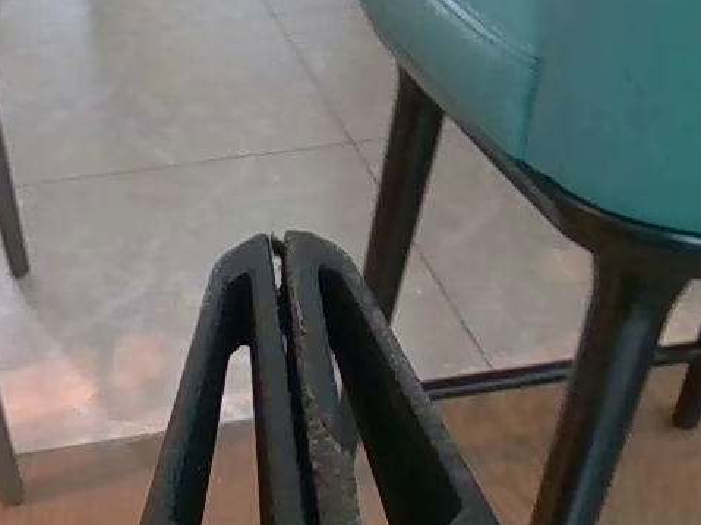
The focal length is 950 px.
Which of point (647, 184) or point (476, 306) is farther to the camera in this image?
point (476, 306)

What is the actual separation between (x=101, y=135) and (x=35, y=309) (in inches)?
19.95

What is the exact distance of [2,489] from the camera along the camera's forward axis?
98.1cm

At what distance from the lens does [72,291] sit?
1313mm

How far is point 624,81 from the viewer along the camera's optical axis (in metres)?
0.417

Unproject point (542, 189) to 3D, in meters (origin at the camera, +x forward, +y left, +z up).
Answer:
(0.490, -0.093, 0.036)

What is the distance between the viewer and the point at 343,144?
1.684 m

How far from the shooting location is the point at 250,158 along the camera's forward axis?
163.6cm

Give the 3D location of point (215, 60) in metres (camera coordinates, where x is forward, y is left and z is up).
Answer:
(1.957, 0.281, 0.418)

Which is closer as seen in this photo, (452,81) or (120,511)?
(452,81)

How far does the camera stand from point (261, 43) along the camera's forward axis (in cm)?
202.9

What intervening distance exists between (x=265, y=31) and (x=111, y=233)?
0.805 meters

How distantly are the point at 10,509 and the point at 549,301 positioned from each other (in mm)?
758

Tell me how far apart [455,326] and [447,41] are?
0.788 meters

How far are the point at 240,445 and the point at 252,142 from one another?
0.727 meters

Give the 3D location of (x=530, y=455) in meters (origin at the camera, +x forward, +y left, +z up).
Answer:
(1.107, -0.201, -0.220)

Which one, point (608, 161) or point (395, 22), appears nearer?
point (608, 161)

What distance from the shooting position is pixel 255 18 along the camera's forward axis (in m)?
2.132

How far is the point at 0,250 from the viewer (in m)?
1.394

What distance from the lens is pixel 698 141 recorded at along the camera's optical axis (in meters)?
0.416

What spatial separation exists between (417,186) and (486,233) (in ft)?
2.324

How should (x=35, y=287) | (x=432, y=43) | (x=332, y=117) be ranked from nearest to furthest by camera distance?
1. (x=432, y=43)
2. (x=35, y=287)
3. (x=332, y=117)

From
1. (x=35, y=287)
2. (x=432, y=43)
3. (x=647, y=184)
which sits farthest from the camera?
(x=35, y=287)
